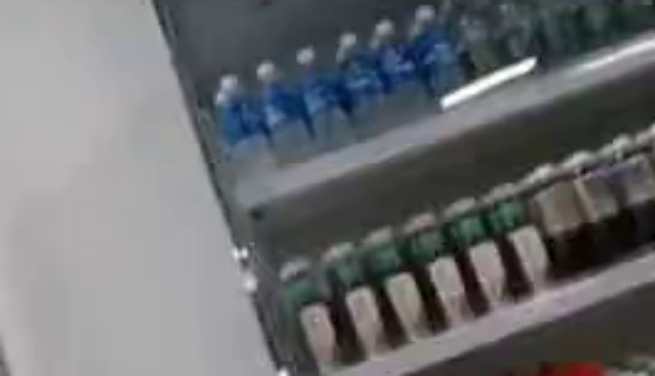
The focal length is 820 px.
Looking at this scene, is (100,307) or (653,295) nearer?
(653,295)

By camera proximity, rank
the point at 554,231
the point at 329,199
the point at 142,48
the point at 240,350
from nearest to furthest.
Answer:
the point at 554,231 → the point at 329,199 → the point at 240,350 → the point at 142,48

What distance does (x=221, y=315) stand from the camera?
1.824 m

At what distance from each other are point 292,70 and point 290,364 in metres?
0.534

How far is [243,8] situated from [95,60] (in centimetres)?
57.5

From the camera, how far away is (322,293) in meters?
1.297

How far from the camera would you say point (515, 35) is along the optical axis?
1428mm

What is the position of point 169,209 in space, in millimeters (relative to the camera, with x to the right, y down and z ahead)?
(-367, 52, 1894)

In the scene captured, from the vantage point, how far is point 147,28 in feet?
6.649

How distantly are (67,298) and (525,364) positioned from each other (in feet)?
3.359

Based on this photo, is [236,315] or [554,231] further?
[236,315]

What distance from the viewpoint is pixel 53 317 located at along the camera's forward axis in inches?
72.28

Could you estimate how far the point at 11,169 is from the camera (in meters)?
1.925

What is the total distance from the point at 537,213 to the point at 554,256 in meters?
0.074

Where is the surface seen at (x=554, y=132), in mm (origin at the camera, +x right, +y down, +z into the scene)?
(447, -106, 1631)

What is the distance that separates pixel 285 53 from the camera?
169.1 cm

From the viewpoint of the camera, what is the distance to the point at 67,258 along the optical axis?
1.870m

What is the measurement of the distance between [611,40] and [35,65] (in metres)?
1.316

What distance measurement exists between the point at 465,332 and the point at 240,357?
706 mm

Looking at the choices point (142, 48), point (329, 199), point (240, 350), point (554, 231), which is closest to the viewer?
point (554, 231)

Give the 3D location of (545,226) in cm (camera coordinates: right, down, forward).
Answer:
(35.2, 6.5, 132.9)

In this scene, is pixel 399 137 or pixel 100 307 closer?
pixel 399 137

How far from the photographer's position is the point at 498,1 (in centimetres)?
144.0
